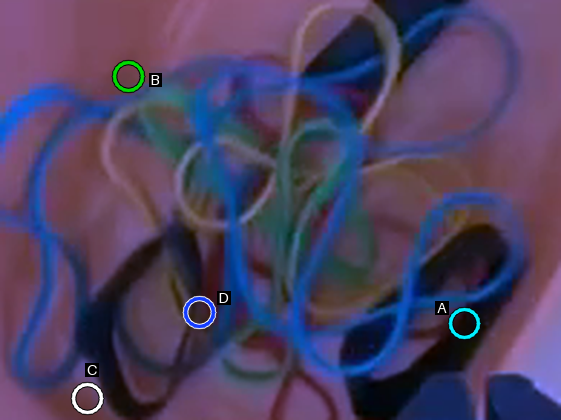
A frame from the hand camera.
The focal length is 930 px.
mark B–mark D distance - 6.8 cm
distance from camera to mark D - 26.6 cm
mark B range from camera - 26.3 cm
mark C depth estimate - 27.3 cm
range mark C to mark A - 11.1 cm
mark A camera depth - 25.1 cm
